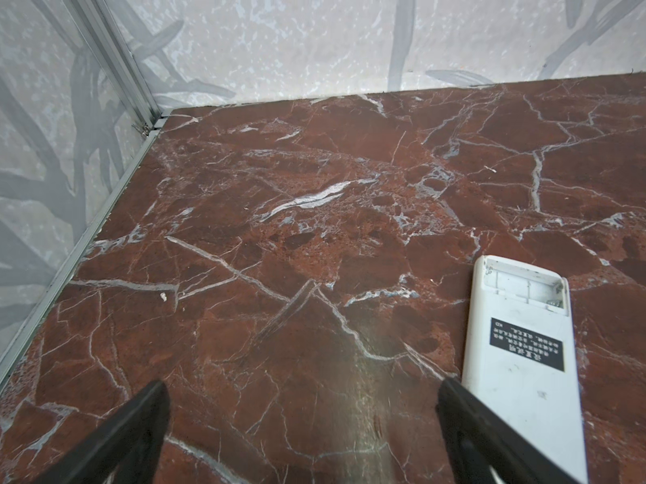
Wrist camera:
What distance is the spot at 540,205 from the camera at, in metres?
~0.254 metres
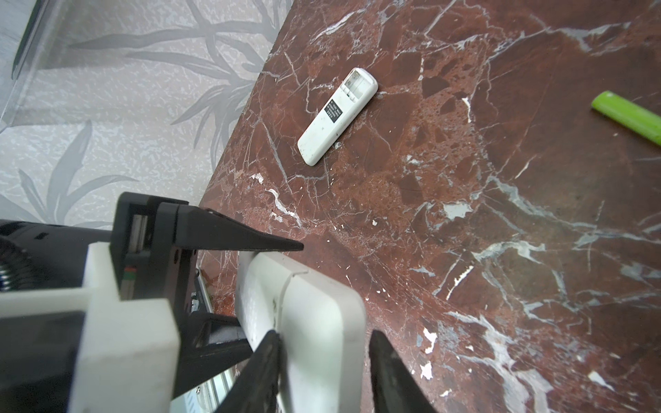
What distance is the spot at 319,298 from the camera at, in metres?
~0.076 metres
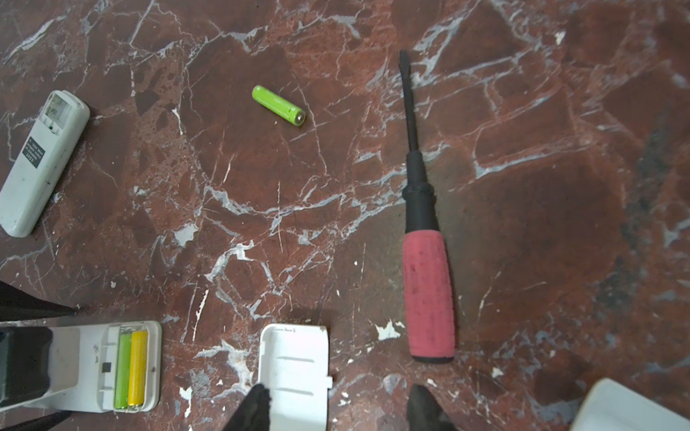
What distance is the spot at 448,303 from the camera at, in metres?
~0.139 metres
